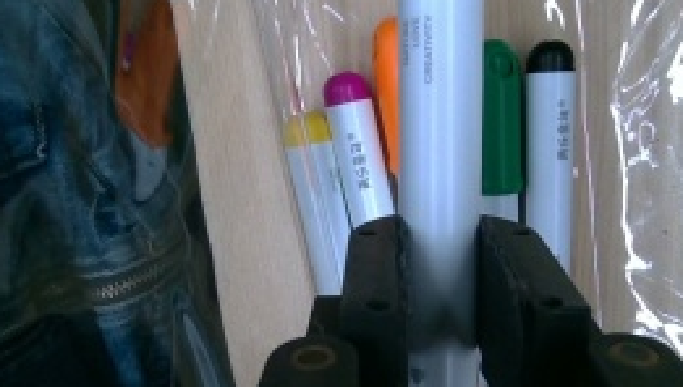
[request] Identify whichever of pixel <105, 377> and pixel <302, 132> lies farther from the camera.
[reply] Pixel <105, 377>
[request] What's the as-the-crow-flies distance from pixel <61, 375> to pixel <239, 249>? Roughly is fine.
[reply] 9 cm
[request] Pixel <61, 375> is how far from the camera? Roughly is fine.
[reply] 22 cm
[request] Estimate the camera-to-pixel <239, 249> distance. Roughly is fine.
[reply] 21 cm
